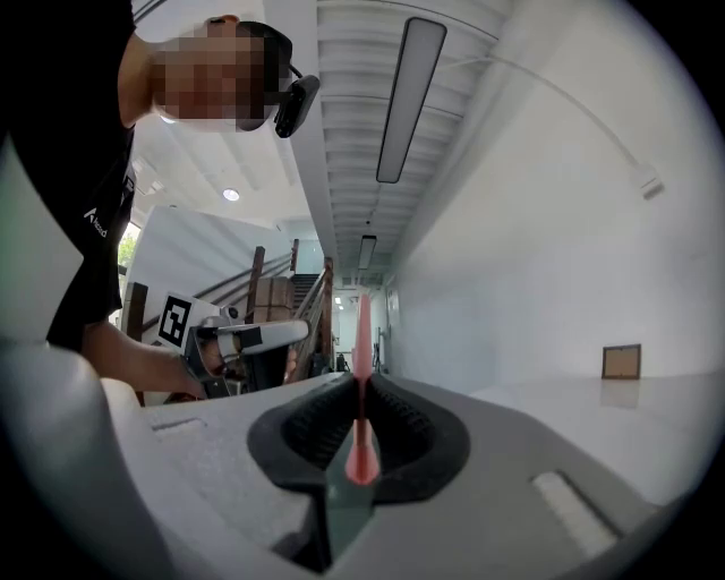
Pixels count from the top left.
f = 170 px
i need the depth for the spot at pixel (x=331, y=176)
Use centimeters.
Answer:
It's roughly 171 centimeters from the lens.
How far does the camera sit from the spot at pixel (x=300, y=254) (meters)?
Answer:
Approximately 5.87 meters.
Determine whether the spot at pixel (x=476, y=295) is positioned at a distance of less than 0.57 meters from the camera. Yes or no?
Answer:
no
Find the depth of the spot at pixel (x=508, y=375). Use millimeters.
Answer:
Roughly 751 millimeters from the viewpoint.
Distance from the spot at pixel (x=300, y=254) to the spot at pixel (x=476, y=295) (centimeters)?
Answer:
My estimate is 579 centimeters.
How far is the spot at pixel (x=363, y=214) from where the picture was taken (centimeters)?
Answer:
Close to 243 centimeters.
